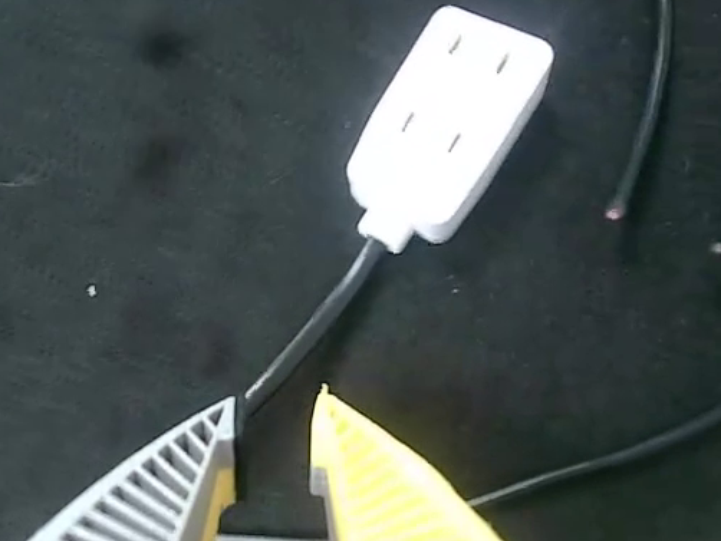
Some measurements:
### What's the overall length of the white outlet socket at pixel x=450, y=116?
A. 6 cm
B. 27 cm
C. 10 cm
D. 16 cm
A

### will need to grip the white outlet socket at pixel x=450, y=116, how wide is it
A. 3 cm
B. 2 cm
A

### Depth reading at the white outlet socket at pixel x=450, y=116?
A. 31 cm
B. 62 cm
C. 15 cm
C

